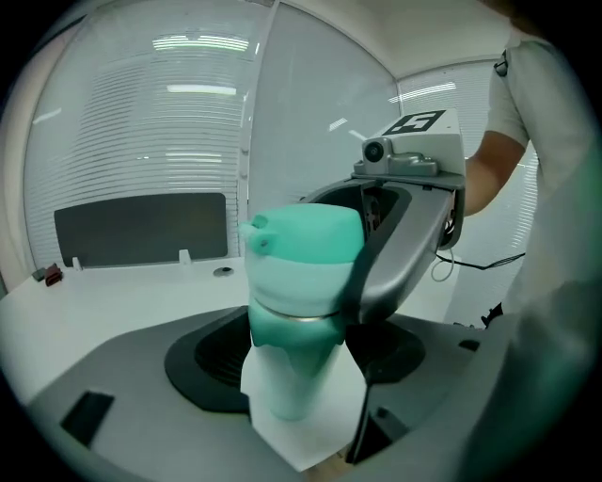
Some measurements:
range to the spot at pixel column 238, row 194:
511 mm.
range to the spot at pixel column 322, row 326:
60 mm.
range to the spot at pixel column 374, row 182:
121 mm.
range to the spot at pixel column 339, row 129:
656 mm.
